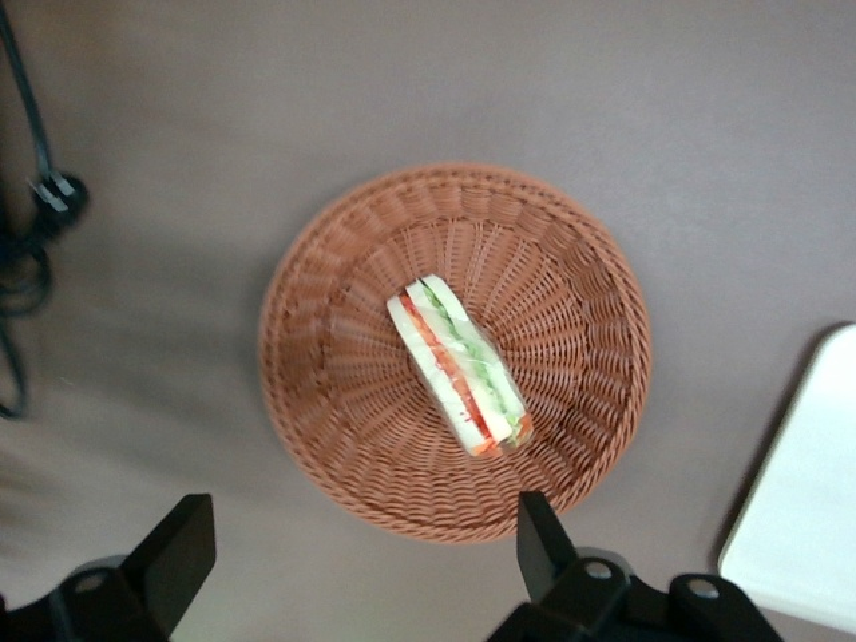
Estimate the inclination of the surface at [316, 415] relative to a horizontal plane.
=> 61°
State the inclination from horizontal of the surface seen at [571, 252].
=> 61°
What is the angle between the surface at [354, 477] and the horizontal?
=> 64°
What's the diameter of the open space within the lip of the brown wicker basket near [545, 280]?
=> 27.5 centimetres
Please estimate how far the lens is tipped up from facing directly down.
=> 12°
